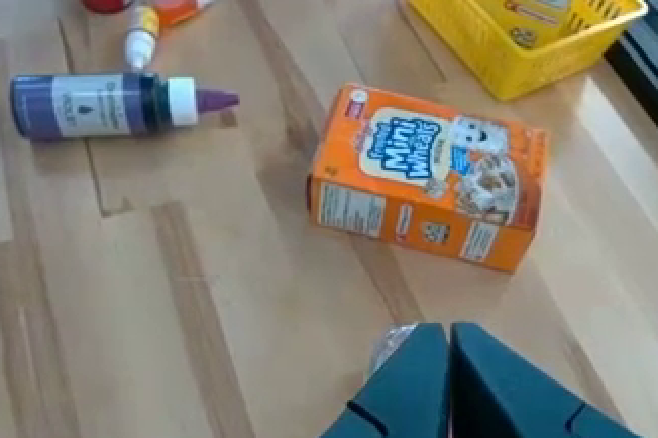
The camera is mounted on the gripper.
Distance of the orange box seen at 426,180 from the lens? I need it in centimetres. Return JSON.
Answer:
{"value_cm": 34.5}
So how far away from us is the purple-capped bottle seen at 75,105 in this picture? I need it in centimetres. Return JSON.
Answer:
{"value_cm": 35.5}
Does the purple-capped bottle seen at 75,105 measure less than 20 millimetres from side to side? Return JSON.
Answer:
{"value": false}
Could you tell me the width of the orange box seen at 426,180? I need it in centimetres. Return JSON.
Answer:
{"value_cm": 8.1}
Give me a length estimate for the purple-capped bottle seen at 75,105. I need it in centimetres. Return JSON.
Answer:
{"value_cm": 11.8}
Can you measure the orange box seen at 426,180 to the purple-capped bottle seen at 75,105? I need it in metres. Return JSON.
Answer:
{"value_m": 0.195}
